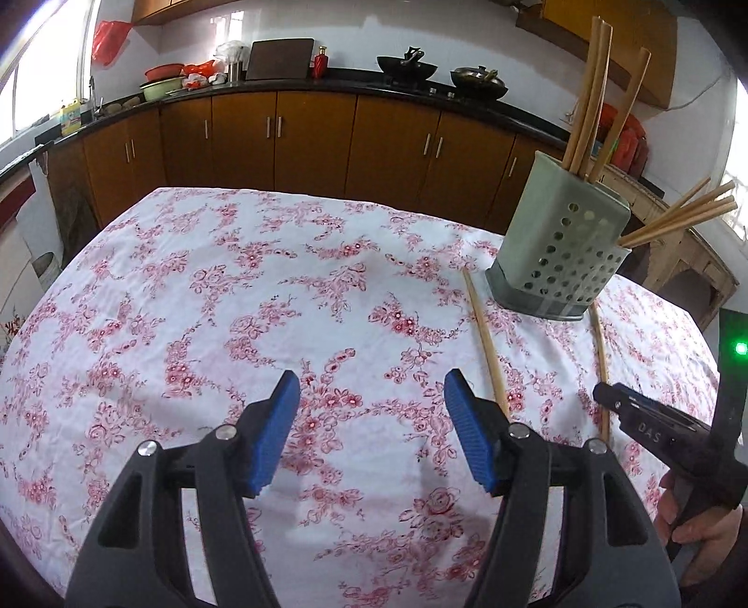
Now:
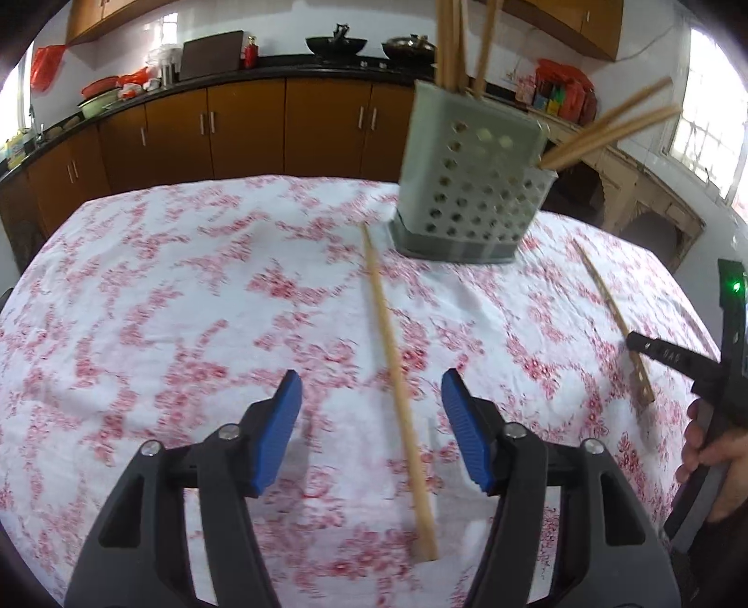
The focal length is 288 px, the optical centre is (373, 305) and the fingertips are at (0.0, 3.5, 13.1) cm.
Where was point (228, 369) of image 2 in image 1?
[361, 397]
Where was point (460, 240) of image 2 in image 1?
[549, 298]
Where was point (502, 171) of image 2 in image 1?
[594, 246]
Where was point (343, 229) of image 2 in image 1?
[448, 272]
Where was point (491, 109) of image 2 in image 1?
[598, 193]
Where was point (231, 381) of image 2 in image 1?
[364, 409]
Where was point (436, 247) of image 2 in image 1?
[529, 302]
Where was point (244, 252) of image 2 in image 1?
[362, 282]
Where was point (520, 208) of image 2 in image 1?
[599, 276]
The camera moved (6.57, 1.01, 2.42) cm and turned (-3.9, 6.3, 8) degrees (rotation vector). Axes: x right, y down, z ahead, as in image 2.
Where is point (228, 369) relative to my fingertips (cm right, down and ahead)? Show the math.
Match in image 1: (361, 397)
Lens distortion: too large to triangulate
Depth: about 15.0 cm
Right of the camera: about -8.5 cm
Down from the camera: about 3.7 cm
Offset = (right, down, depth) - fingertips = (-8.5, 3.7, 15.0) - (0.0, 3.5, 13.1) = (-8.5, 0.2, 1.9) cm
Between the fingers? no
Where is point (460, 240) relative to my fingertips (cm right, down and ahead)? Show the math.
Match in image 1: (549, 298)
Lens distortion: too large to triangulate
Depth: about 23.4 cm
Right of the camera: about 7.5 cm
Down from the camera: about -5.6 cm
Offset = (right, down, depth) - fingertips = (7.5, -5.6, 23.4) - (0.0, 3.5, 13.1) = (7.5, -9.1, 10.3) cm
Between the fingers? no
